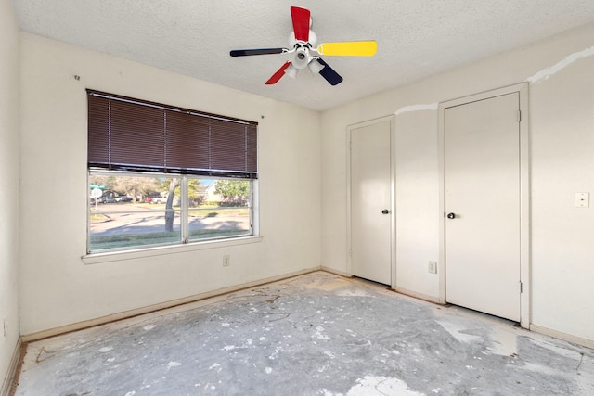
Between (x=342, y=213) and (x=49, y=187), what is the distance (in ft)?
10.5

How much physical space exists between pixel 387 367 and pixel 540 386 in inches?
34.6

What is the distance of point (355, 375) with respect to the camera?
1791 mm

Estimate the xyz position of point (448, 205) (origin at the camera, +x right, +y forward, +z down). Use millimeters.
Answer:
(1577, 2906, 77)

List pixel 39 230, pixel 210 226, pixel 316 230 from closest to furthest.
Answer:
pixel 39 230 → pixel 210 226 → pixel 316 230

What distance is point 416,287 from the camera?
10.4 ft

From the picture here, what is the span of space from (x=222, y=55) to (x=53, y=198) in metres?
1.88

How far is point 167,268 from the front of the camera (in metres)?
2.89

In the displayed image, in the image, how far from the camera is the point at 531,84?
2.39 meters

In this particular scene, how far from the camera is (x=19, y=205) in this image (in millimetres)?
2131

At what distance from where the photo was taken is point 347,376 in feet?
5.84

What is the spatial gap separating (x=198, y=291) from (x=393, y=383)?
2.17 metres

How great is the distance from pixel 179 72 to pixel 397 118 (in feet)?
8.15

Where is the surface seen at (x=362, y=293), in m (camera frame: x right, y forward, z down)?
(0.77, 3.28, 1.12)

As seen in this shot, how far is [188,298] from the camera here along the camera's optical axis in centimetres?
301

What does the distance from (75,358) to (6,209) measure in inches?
44.1

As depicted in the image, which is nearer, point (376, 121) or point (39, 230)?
point (39, 230)

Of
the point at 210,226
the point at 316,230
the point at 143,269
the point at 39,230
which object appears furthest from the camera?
the point at 316,230

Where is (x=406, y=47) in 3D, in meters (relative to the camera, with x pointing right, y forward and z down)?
(0.96, 2.45, -1.32)

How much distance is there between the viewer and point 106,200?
8.63ft

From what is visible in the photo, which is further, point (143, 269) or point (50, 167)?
point (143, 269)

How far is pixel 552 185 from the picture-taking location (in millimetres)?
2281

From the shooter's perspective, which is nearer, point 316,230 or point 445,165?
point 445,165
